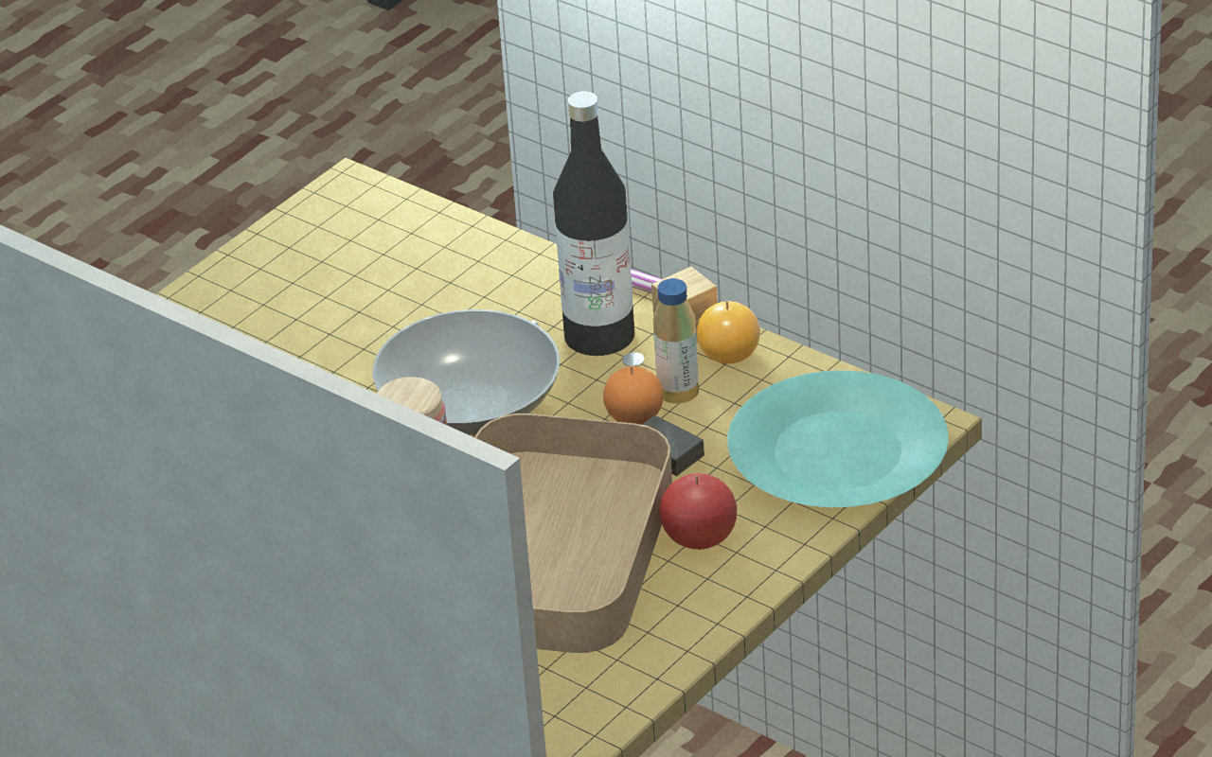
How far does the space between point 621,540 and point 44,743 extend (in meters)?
0.663

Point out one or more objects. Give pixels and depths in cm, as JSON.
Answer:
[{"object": "bottle", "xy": [593, 240], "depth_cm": 397.8}]

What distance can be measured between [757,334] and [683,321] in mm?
117

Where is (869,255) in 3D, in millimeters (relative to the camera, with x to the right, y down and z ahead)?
(301, -140, 4374)

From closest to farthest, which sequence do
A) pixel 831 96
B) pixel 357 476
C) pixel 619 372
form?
pixel 357 476
pixel 619 372
pixel 831 96

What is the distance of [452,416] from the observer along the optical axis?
3993 millimetres

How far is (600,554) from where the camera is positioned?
12.476 ft

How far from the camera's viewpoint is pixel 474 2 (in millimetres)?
6457

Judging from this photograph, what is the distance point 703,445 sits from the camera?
3.913 metres

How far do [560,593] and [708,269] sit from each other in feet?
2.921

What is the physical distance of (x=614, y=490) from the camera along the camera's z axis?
3.882 meters

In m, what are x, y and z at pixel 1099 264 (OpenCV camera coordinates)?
(0.536, -0.124, 4.150)

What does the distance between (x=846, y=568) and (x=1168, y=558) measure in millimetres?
701

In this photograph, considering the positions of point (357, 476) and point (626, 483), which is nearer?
point (357, 476)

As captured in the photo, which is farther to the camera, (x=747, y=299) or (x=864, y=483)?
(x=747, y=299)

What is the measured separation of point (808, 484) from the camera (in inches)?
152.41

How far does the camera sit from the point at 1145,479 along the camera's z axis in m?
5.349

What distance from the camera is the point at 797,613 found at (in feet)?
15.748
